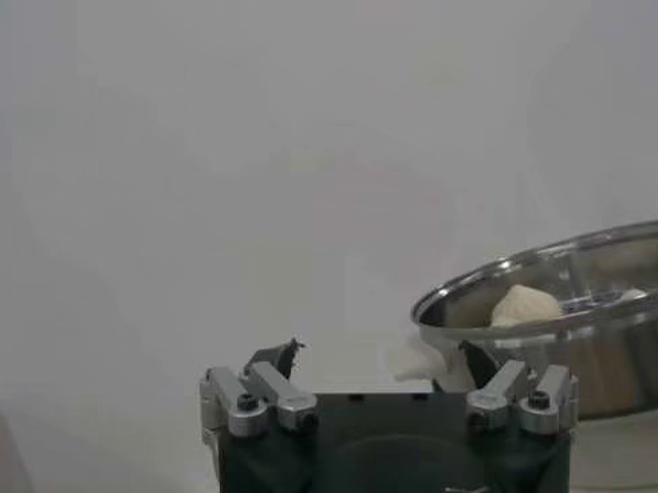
Say which is more distant from the camera: point (603, 339) or point (339, 48).
point (339, 48)
Which has the lower depth value, point (603, 243) or point (14, 190)?
point (603, 243)
Between point (339, 48) and point (379, 200), how far is it in millimetres? A rough figure will do.
242
From the camera's point of view, is point (379, 200) or point (578, 288) farther away?
point (379, 200)
Camera distance of point (631, 205) in millimetres? A rough figure will do.
710
Tell me how far it is between point (603, 339) and point (631, 205). [millimetres] A rough figure will do.
576
